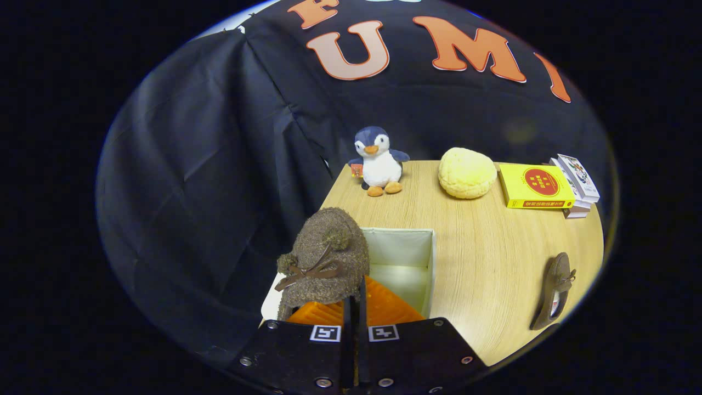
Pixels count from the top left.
1. How far is the open white storage box at (403, 247) from where the picture was taken in metres?
around 0.277 m
2. What is the depth value of the spot at pixel (462, 178) in metres?
around 0.397 m
3. Along the viewing direction, how far away is the spot at pixel (241, 220) in metres?
around 0.640 m
4. Depth estimate for the table at (493, 258), please. Give it in metres.
around 0.306 m
5. what is distance of the spot at pixel (217, 162) to the camera
Give it in metres.
around 0.520 m
